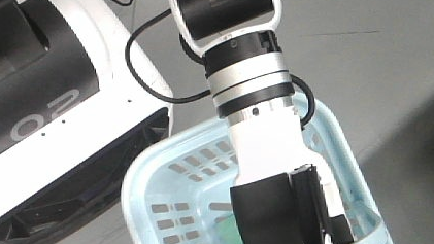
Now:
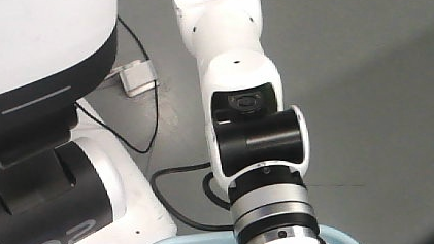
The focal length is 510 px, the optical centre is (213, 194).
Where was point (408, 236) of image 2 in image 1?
[425, 86]
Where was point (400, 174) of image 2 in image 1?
[419, 15]
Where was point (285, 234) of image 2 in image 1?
moved
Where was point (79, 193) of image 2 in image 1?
[56, 58]
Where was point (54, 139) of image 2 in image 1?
out of view
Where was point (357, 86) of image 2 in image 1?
out of view
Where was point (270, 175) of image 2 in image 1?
moved
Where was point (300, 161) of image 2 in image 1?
moved
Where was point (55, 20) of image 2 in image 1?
out of view
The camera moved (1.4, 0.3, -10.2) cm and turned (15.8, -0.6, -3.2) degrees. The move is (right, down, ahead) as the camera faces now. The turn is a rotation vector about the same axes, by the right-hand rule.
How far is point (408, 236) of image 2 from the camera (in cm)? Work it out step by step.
Match in image 1: (425, 86)
Lens distortion: small
Without the rotation = (425, 86) rotated by (-15.8, 0.6, 3.2) degrees = (429, 240)
Disparity in x = 429 - 408 = 21 px
Pixels from centre = 429 - 213 = 216 px
Depth = (focal length * move right - pixels from centre * move ahead) / disparity = (510 * 1.4 - 216 * (-10.2)) / 21 = (714 - (-2203.2)) / 21 = 2917.2 / 21 = 138.9 cm
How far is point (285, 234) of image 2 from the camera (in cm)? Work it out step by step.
Match in image 1: it moved, so can't triangulate
Depth by eye: about 33.3 cm
